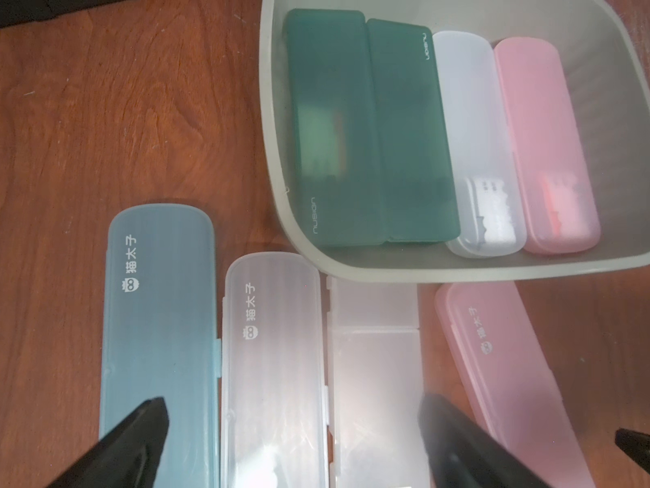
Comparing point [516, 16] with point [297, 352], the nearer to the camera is point [297, 352].
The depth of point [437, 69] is 11.2 inches.
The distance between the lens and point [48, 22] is 8.3 inches.
